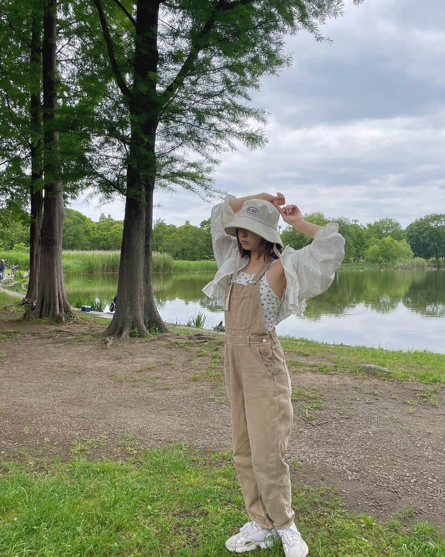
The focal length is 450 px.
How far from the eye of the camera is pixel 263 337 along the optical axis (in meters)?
2.31

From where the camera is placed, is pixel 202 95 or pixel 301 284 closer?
pixel 301 284

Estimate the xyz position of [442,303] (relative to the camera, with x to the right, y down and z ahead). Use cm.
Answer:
(1027, 117, 2103)

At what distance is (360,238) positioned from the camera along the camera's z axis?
77.3 meters

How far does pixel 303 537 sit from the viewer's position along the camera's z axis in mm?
2586

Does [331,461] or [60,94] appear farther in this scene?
[60,94]

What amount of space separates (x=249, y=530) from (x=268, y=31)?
27.3ft

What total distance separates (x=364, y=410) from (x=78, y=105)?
22.3 ft

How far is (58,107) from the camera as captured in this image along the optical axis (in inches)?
401

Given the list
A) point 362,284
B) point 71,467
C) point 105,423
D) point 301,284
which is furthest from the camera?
point 362,284

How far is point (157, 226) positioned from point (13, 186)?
56046mm

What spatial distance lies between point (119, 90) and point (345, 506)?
25.7ft

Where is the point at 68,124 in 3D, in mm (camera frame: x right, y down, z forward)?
(-2667, -2666, 7634)

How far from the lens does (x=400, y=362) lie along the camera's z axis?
7.53 m

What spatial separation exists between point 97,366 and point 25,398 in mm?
1619

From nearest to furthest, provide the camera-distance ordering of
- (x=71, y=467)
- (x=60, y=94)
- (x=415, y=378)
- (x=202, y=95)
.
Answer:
(x=71, y=467) → (x=415, y=378) → (x=202, y=95) → (x=60, y=94)

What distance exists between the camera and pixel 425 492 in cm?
317

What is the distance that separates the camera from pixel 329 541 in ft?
8.35

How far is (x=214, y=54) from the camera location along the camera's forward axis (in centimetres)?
774

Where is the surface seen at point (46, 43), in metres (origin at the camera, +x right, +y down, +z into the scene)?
(-4.25, -5.66, 10.63)

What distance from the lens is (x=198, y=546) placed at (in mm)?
2480

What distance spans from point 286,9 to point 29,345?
766cm

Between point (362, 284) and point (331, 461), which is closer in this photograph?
point (331, 461)
